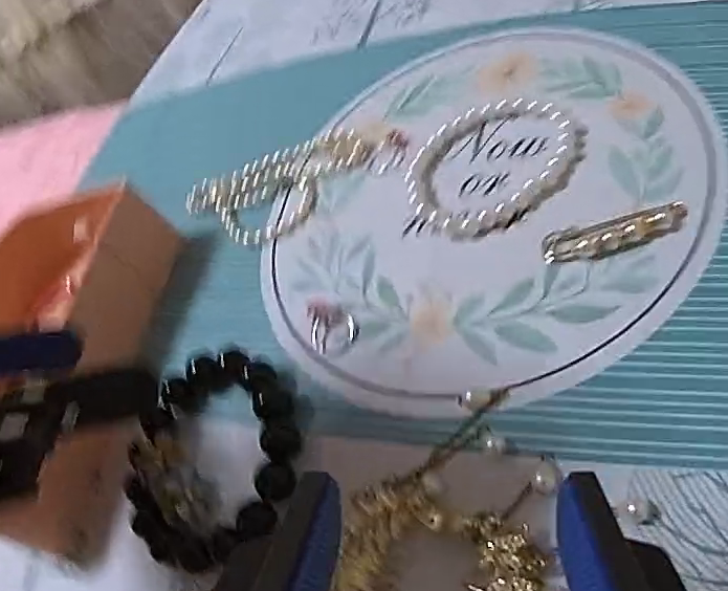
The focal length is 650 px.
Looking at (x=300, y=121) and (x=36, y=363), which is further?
(x=300, y=121)

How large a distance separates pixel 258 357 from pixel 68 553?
0.132m

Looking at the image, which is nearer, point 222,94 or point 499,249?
point 499,249

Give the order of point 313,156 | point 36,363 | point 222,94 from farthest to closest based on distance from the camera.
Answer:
point 222,94, point 313,156, point 36,363

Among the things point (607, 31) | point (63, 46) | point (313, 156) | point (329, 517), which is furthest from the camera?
point (63, 46)

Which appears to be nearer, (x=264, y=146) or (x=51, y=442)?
(x=51, y=442)

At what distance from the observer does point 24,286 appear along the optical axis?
1.193 feet

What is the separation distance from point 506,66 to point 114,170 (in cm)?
27.7

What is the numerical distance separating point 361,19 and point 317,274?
0.640 feet

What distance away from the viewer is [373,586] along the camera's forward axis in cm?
18.7

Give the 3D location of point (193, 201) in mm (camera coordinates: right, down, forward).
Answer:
(-95, -52, 344)

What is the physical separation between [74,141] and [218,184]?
58.8cm

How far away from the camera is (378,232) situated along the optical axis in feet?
0.880

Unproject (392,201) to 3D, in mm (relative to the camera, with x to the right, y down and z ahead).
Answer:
(12, -40, 274)

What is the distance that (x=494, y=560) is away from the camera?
6.81 inches

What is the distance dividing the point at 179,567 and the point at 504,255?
171 millimetres

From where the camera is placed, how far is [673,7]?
0.869 ft

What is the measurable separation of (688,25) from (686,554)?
0.234 meters

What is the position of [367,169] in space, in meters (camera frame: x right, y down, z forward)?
(0.001, -0.058, 0.293)

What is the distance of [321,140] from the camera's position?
0.320 m

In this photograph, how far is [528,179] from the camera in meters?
0.246

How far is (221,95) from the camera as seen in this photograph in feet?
1.320

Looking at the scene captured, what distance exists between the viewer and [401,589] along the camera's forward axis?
0.601 ft
